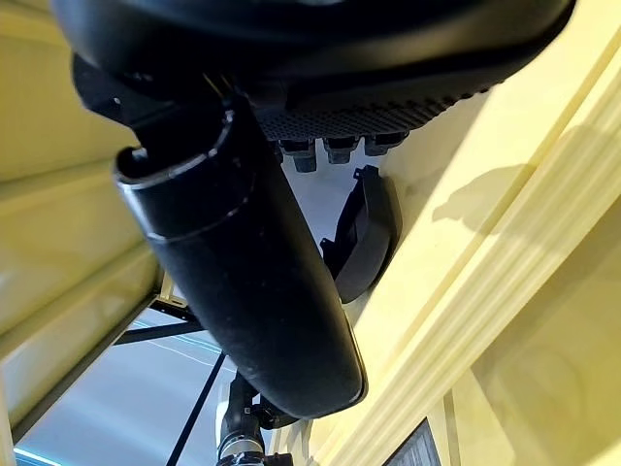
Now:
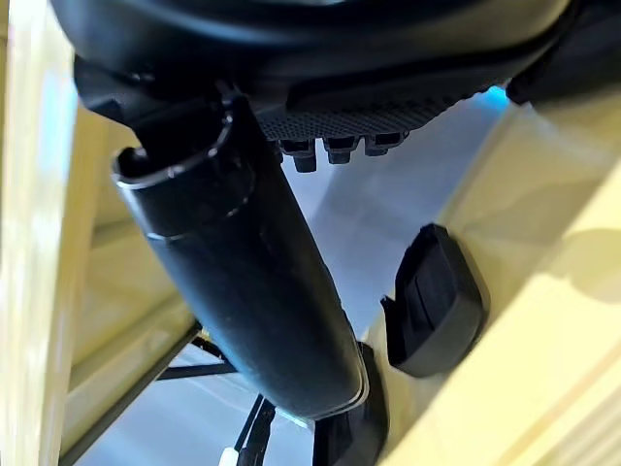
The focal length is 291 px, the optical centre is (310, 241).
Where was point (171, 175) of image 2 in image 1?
on the gripper
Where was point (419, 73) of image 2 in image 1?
on the gripper
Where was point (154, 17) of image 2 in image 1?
on the gripper
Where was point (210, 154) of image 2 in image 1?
on the gripper
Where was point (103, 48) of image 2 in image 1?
on the gripper
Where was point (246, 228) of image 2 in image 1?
on the gripper
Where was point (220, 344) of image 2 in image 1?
on the gripper
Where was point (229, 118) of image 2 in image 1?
on the gripper
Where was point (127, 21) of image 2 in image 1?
on the gripper
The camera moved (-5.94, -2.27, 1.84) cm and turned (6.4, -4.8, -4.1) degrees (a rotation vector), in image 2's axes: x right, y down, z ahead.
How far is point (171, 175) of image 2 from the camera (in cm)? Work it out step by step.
Match in image 1: it moves with the camera, so can't triangulate
Depth ≈ 4.5 cm
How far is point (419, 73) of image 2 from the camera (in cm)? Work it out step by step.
Match in image 1: it moves with the camera, so can't triangulate
Depth ≈ 4.8 cm
